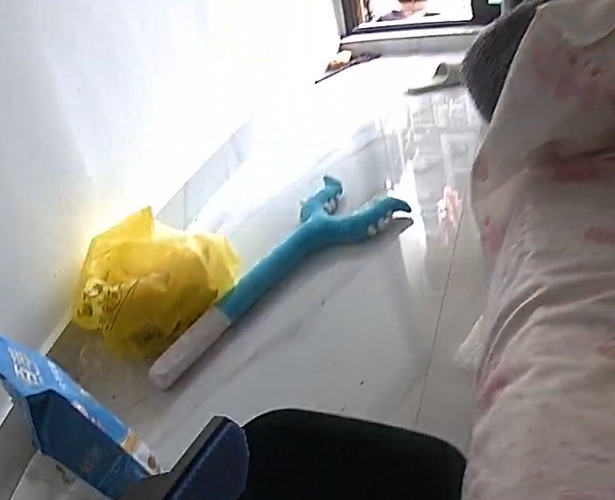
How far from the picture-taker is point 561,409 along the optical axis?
21.9 centimetres

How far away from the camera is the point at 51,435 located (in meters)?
0.591

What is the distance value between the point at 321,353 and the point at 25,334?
0.571 meters

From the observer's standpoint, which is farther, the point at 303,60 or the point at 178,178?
the point at 303,60

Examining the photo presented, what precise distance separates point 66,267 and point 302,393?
21.63 inches

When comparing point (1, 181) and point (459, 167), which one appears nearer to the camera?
point (1, 181)

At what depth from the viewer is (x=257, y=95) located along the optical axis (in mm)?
1700

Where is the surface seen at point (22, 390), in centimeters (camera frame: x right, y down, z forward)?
(-35.0, 15.7, 56.2)

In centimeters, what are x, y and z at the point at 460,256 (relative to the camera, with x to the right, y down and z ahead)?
(29.4, 1.3, 100.8)

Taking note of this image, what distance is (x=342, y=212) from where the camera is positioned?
1239 mm

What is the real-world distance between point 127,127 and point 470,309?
847 mm

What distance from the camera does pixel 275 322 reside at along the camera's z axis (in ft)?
3.281

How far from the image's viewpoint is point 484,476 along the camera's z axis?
24.5cm

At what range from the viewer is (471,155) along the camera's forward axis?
4.294 feet

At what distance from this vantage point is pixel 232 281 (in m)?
1.049

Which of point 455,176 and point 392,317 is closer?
point 392,317

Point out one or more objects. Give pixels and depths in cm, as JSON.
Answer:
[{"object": "yellow bag", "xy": [157, 283], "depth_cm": 96.3}, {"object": "blue packet", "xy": [60, 415], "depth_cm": 60.2}]

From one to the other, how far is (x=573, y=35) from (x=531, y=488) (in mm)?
301
